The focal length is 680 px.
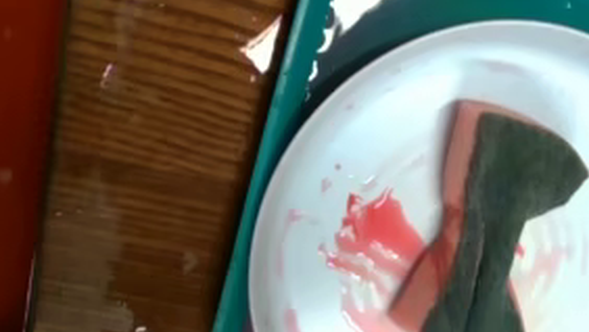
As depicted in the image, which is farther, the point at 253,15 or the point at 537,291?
the point at 537,291

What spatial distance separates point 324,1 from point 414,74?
1.69 inches

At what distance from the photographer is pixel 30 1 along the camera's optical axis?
23.5 cm

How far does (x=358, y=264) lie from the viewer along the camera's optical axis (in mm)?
267

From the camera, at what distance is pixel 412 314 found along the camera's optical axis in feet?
0.870

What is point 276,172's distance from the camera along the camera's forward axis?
249 millimetres

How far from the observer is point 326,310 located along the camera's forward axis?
26.8 cm

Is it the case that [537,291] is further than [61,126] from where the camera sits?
Yes

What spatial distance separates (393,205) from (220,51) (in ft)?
0.291

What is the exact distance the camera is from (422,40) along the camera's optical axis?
0.242 metres

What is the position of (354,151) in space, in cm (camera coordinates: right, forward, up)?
(2.3, 25.9, 0.5)

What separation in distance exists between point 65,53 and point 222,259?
95mm

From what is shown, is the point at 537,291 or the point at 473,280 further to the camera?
the point at 537,291

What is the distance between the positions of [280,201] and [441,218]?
0.212 feet

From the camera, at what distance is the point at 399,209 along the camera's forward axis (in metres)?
0.265

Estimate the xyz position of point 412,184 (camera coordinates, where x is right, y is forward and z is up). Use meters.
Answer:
(0.046, 0.264, -0.007)

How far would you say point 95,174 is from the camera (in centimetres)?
25.1

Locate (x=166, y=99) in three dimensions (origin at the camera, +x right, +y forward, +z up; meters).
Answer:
(-0.047, 0.250, 0.024)

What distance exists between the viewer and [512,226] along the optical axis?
24.6cm

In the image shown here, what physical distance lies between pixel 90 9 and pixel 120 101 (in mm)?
33

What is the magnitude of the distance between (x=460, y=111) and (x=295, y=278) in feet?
0.297
